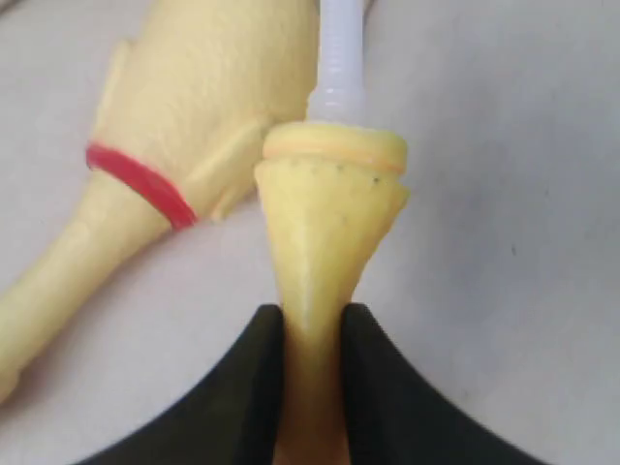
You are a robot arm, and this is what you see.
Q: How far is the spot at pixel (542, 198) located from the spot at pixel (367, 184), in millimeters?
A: 205 mm
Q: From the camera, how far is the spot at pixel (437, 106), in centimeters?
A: 28.3 cm
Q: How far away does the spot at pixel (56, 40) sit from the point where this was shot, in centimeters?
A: 26.9 cm
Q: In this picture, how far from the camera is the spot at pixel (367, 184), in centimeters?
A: 10.7 cm
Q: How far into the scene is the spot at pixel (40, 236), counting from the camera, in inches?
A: 9.4 in
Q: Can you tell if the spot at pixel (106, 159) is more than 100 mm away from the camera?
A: yes
